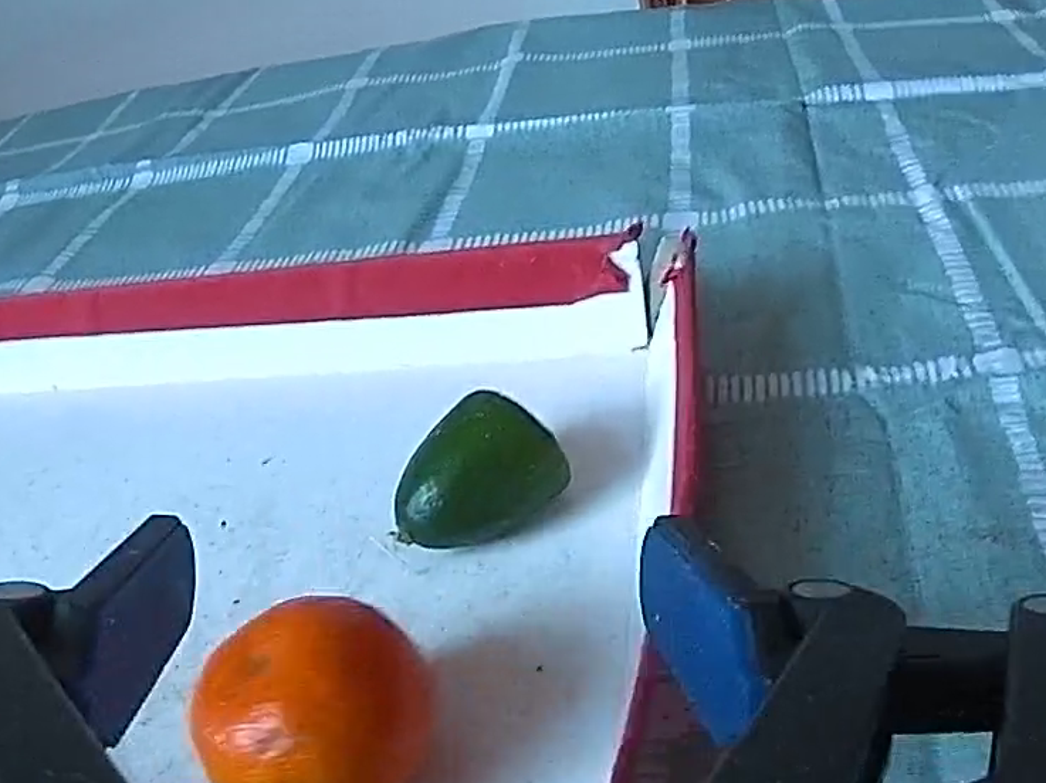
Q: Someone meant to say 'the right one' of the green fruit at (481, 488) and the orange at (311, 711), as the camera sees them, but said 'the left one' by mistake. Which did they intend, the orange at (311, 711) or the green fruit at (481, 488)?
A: The green fruit.
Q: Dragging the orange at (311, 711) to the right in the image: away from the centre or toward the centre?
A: Toward the centre.
